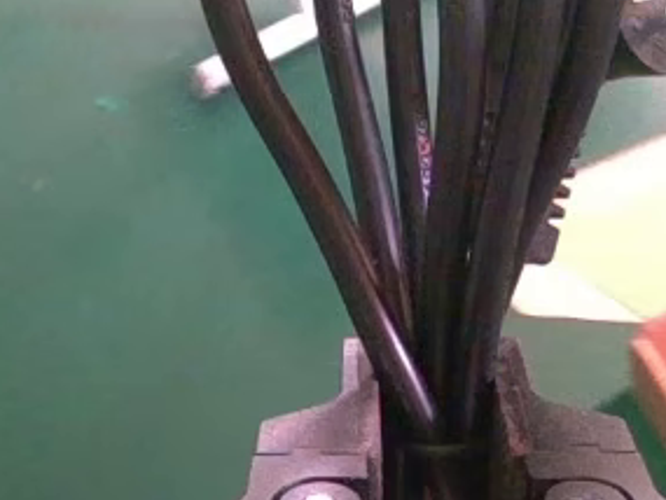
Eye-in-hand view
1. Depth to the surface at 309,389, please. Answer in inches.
The surface at 309,389 sits about 21.3 inches away.
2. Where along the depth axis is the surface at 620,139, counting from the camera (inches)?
Approximately 23.5 inches.
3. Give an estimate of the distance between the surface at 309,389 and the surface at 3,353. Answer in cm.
Roughly 19.4 centimetres in a straight line.
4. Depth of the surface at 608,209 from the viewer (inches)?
I'd say 22.3 inches.
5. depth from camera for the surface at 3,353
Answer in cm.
60.7 centimetres from the camera.
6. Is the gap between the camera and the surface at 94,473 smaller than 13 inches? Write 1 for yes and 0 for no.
0
